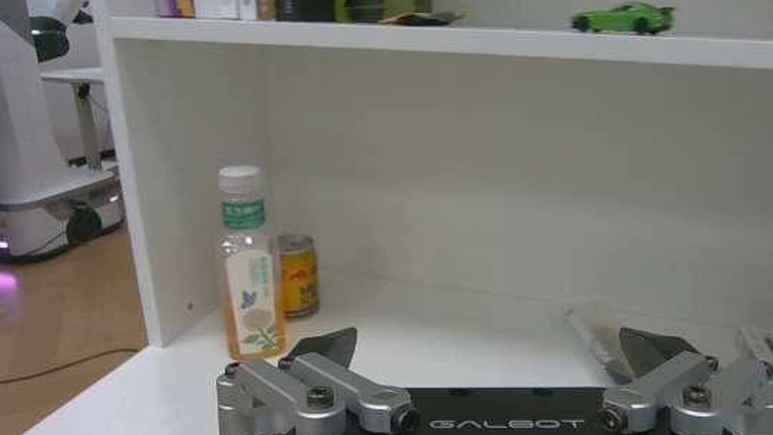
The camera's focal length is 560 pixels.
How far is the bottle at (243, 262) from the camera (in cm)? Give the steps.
Real span ≈ 5.7 cm
Opposite edges: (217, 265), (277, 259)
Span in the image = sqrt((277 - 217)^2 + (265 - 259)^2) = 60 px
Distance = focal length * real span / span in the image = 560 * 5.7 / 60 = 53.2 cm
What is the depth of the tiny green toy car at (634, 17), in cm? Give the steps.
Real span ≈ 7.7 cm
Opposite edges: (576, 15), (673, 19)
Span in the image = sqrt((673 - 576)^2 + (19 - 15)^2) = 97 px
Distance = focal length * real span / span in the image = 560 * 7.7 / 97 = 44.5 cm
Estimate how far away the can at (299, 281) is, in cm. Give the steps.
Real span ≈ 9.8 cm
Opposite edges: (296, 235), (303, 317)
Span in the image = sqrt((303 - 296)^2 + (317 - 235)^2) = 82 px
Distance = focal length * real span / span in the image = 560 * 9.8 / 82 = 66.9 cm
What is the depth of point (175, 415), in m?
0.512
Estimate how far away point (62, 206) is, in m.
2.535
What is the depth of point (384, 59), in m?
0.702
